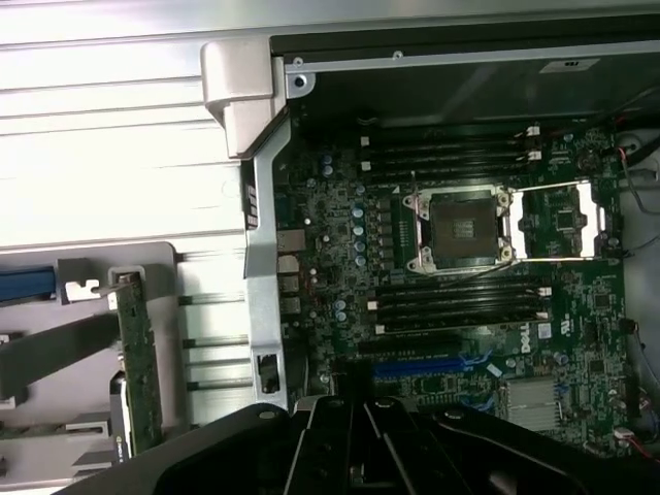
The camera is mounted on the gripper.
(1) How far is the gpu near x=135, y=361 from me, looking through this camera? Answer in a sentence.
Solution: From the viewpoint of this photo, the gpu near x=135, y=361 is 30.4 centimeters away.
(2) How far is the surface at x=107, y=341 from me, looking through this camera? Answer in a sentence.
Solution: From the viewpoint of this photo, the surface at x=107, y=341 is 36.0 centimeters away.
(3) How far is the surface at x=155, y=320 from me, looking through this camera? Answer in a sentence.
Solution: From the viewpoint of this photo, the surface at x=155, y=320 is 36.7 centimeters away.
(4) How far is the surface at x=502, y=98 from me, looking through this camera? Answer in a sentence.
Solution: From the viewpoint of this photo, the surface at x=502, y=98 is 29.4 centimeters away.
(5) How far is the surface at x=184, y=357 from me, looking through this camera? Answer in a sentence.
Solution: From the viewpoint of this photo, the surface at x=184, y=357 is 37.3 centimeters away.
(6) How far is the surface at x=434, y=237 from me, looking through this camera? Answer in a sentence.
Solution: From the viewpoint of this photo, the surface at x=434, y=237 is 35.2 centimeters away.
